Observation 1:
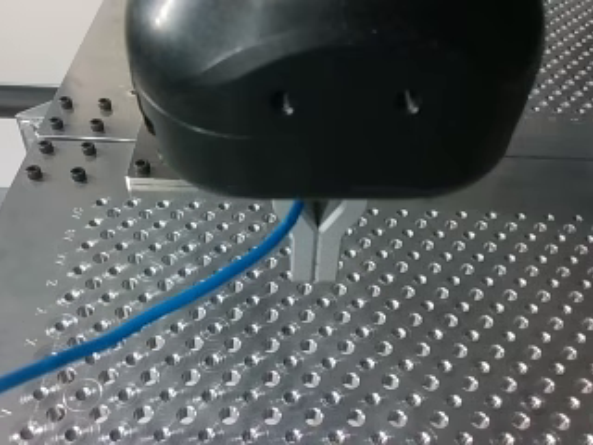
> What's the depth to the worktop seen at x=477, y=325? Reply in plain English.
Approximately 31.6 cm.
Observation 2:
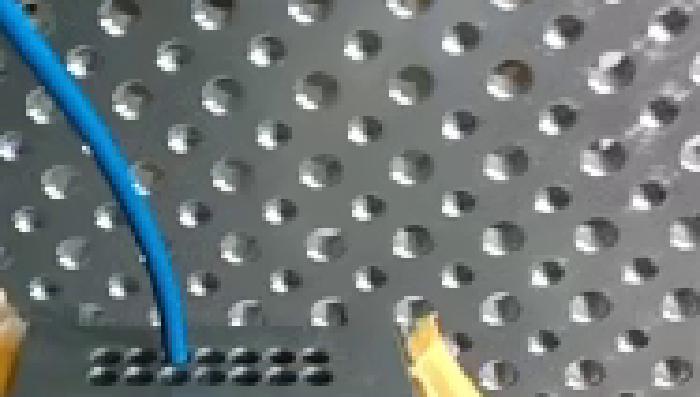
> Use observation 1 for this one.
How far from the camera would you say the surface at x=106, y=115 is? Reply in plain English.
Looks like 43.7 cm.
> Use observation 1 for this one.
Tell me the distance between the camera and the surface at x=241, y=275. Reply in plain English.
32.8 cm.
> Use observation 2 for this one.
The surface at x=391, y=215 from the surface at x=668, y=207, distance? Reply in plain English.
Roughly 6.0 cm.
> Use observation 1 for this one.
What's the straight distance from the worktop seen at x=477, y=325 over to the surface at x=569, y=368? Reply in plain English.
Straight line: 5.0 cm.
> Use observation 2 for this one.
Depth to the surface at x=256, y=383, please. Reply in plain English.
The depth is 11.5 cm.
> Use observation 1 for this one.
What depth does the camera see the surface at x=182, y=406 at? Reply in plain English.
It's about 26.3 cm away.
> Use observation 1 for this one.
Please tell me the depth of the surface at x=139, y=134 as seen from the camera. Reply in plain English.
The camera is 41.4 cm from the surface at x=139, y=134.
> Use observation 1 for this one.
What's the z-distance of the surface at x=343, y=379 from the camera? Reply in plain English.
Depth: 28.4 cm.
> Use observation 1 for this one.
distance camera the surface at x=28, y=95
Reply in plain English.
50.2 cm from the camera.
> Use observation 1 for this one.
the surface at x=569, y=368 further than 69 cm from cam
no
